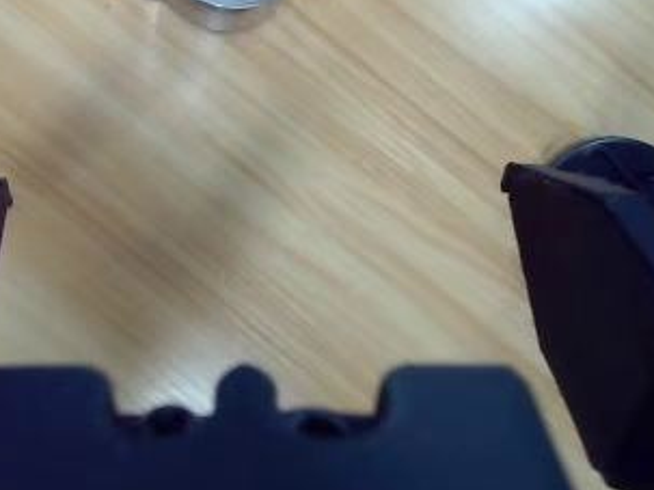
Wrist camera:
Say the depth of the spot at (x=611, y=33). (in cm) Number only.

37.4

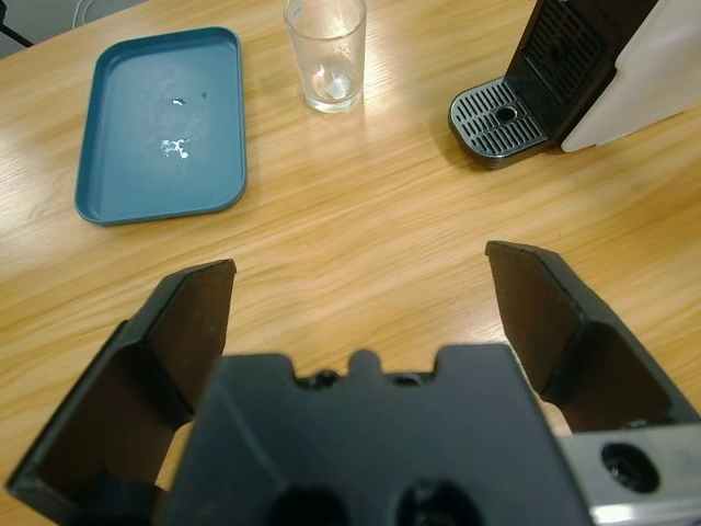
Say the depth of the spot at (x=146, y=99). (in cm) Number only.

35.9

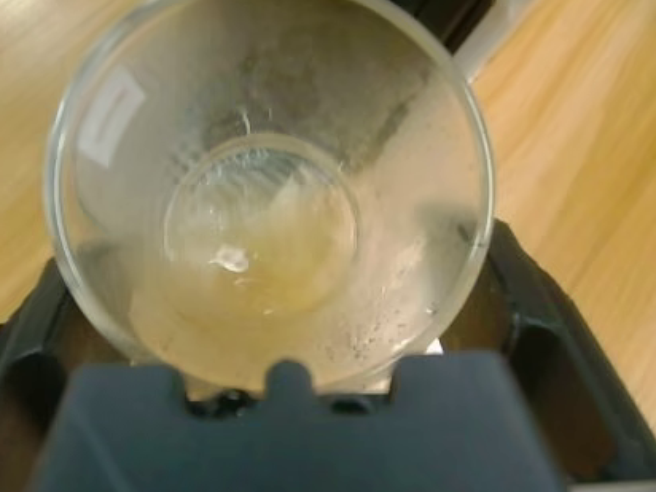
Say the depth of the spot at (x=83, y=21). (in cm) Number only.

19.0

